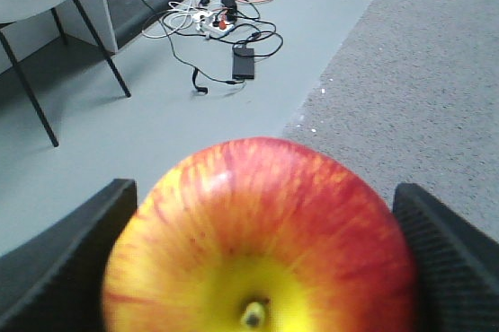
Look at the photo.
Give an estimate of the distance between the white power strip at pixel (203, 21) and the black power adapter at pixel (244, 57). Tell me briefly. Somewhere around 13.9 inches.
